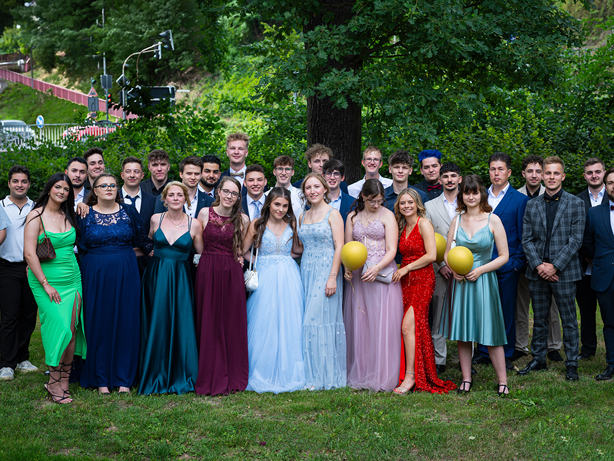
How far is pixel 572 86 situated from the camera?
1416 cm

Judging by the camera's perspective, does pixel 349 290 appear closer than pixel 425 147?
Yes

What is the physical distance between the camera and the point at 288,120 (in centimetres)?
1390

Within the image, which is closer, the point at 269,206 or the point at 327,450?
the point at 327,450

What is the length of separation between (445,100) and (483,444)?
4751mm

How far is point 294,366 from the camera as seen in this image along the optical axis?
20.2 ft

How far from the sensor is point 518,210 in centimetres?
681

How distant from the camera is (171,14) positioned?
40.8m

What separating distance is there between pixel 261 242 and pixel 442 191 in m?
2.24

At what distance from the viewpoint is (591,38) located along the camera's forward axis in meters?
26.4

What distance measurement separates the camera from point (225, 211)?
626 cm

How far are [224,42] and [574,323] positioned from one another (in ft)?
33.9

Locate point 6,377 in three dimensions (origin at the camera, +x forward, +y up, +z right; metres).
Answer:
(6.39, -1.53, -3.12)

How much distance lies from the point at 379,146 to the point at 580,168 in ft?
12.5

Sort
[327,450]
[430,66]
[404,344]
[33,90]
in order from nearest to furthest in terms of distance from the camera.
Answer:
[327,450] → [404,344] → [430,66] → [33,90]

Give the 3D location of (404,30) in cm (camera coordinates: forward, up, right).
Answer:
(830, 266, 130)

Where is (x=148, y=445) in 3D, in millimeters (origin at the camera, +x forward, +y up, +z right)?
(4651, -1620, -1193)

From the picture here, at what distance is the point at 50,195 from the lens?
572 cm

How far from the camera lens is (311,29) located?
8949 mm

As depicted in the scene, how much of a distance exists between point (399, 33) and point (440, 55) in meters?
0.78

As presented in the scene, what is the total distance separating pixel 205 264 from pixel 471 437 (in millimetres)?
2971

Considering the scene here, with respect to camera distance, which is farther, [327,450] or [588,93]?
[588,93]

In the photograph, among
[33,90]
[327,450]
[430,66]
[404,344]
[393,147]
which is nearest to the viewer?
[327,450]
